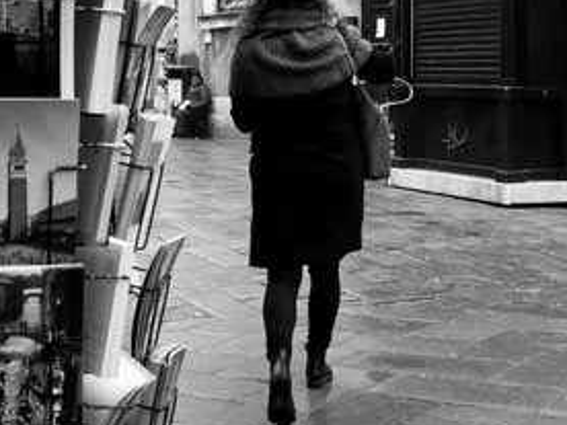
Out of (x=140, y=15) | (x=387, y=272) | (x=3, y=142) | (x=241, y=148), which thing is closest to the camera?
(x=3, y=142)

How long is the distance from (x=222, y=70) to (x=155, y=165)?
2095 cm

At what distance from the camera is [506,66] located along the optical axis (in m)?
11.7

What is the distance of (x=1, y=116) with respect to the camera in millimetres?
2181

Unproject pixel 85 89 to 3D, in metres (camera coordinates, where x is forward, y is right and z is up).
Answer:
(2.39, -0.32, 0.20)

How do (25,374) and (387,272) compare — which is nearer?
(25,374)

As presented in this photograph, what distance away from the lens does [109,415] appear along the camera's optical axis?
7.56 feet

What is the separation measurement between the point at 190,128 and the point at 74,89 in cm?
2067

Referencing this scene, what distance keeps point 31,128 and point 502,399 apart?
348 cm

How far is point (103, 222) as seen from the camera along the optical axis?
237cm

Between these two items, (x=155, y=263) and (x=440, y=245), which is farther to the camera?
(x=440, y=245)

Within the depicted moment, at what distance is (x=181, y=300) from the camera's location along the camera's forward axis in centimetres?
782

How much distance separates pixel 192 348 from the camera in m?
6.55

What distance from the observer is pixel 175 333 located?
6.90 metres

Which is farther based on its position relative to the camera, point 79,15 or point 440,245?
point 440,245

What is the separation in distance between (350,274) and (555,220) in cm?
302

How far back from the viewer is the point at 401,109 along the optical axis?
44.7ft

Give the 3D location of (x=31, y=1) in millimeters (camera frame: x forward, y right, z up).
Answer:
(2205, -374, 315)

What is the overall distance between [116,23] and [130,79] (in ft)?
0.98

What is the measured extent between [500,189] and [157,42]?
938 cm

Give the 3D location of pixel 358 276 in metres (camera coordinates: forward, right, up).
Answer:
(8.48, 0.44, -0.37)

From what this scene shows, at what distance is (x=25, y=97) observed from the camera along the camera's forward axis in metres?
2.20

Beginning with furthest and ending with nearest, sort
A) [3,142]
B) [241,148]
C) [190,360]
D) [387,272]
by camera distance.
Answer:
[241,148], [387,272], [190,360], [3,142]
